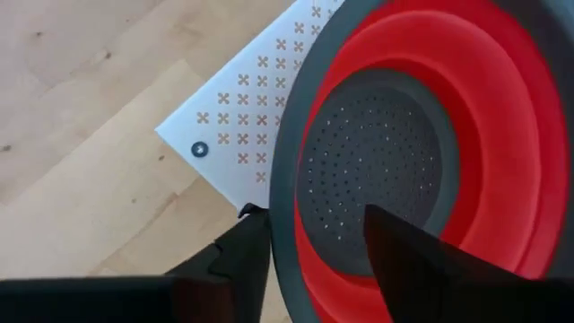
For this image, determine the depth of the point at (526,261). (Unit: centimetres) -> 17.6cm.
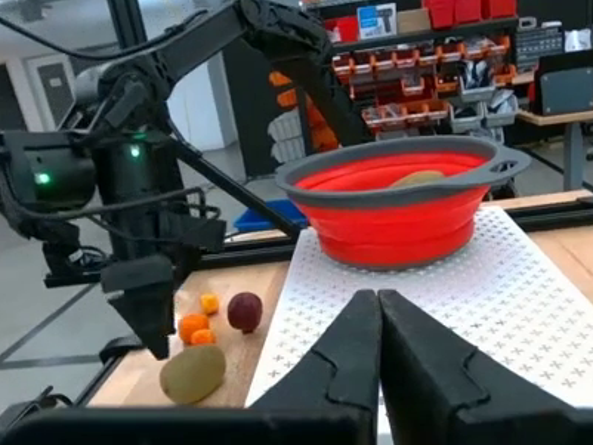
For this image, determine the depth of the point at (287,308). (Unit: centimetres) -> 36.4cm.
